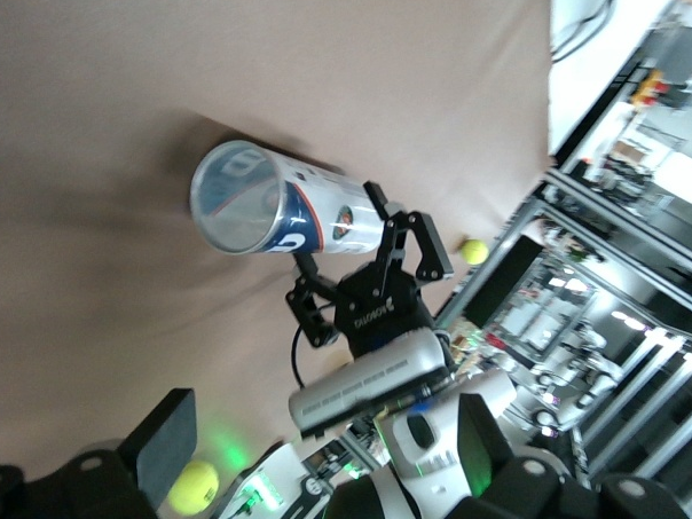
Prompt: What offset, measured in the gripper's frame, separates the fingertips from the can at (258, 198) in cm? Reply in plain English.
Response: Looks like 5 cm to the left, 8 cm up and 13 cm forward.

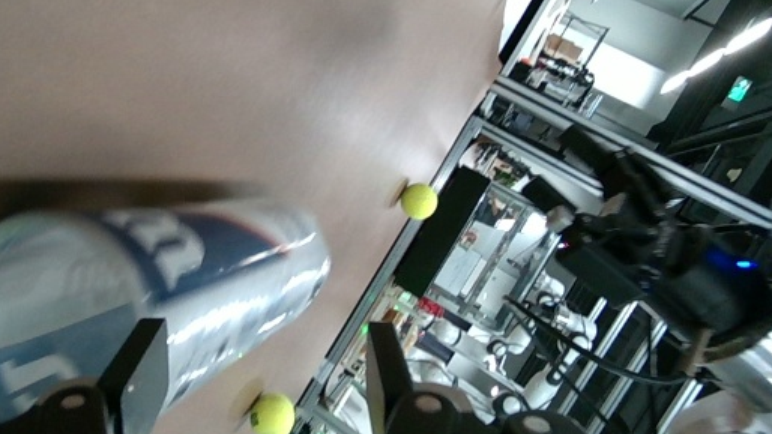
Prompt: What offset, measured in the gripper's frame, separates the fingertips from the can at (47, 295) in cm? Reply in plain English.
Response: Looks like 6 cm to the left, 2 cm up and 1 cm forward.

